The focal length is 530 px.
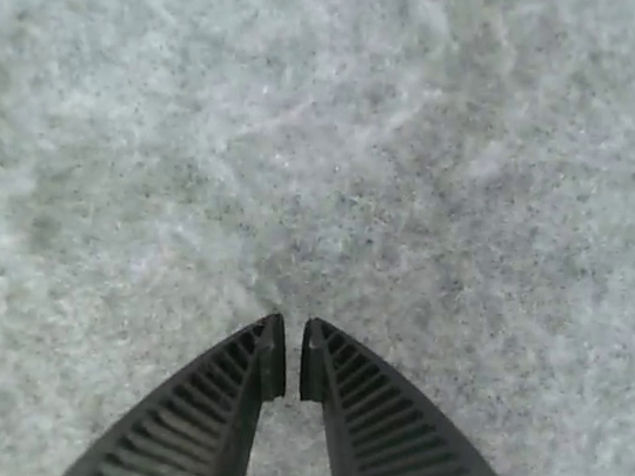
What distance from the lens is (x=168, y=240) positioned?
13.5cm

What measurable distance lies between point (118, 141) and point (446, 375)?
0.343 feet

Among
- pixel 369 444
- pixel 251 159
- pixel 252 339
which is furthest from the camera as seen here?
pixel 251 159

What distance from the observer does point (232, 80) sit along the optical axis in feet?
0.457

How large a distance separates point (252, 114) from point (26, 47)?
58 mm

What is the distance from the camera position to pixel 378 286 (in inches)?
5.55

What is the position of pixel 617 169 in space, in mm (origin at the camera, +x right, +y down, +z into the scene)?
(84, -19, 152)

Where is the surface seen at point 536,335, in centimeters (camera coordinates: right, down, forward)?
(5.9, 2.6, 14.6)

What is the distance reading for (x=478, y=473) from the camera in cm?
8.4

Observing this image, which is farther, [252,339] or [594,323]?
[594,323]

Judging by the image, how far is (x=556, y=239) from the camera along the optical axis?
0.487ft

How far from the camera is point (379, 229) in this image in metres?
0.142

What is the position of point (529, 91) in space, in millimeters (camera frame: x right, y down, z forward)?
(59, -41, 150)

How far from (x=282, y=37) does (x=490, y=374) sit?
105mm

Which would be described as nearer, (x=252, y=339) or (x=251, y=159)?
(x=252, y=339)

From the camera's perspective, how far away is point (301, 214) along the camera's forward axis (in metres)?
0.139

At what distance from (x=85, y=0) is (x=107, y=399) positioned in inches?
3.96

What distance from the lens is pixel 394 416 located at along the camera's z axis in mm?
96

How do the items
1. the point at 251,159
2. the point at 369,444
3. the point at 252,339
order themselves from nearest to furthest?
the point at 369,444 → the point at 252,339 → the point at 251,159

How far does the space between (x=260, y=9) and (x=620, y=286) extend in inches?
4.86

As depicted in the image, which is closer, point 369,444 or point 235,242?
point 369,444

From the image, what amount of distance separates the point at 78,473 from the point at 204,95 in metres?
0.094

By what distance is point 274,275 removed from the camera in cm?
13.7
